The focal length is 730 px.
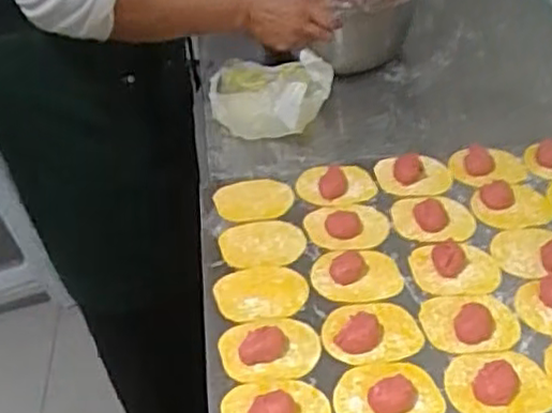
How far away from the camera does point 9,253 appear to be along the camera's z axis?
1.906 metres

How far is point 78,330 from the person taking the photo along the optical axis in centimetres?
180.6

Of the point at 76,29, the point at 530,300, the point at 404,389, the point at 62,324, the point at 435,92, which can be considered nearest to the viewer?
the point at 404,389

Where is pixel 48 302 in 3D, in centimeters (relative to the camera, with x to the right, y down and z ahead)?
(-54.9, 23.4, 182.3)

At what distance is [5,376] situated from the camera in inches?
70.70

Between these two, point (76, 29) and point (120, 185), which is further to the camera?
point (120, 185)

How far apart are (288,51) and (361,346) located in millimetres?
464

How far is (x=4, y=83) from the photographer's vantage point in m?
1.048

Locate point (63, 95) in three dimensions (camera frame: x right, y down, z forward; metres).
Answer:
(-0.282, -0.148, 1.013)

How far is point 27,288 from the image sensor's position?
1795 millimetres

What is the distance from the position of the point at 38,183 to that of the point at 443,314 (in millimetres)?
727

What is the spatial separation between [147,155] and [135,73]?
13.4 cm

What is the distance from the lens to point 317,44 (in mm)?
928

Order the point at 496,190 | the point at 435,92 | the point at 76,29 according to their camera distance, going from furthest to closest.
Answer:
the point at 435,92, the point at 76,29, the point at 496,190

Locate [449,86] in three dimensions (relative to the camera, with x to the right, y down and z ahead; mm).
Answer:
(240, -167, 990)

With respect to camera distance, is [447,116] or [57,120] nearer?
[447,116]

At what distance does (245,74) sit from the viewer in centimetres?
94.6

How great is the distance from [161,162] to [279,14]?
10.48 inches

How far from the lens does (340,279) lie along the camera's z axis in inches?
27.23

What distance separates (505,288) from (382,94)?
38.6 cm

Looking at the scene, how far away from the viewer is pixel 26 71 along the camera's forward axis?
3.301ft

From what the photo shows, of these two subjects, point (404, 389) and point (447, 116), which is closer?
point (404, 389)

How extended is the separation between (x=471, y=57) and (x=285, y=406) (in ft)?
2.148
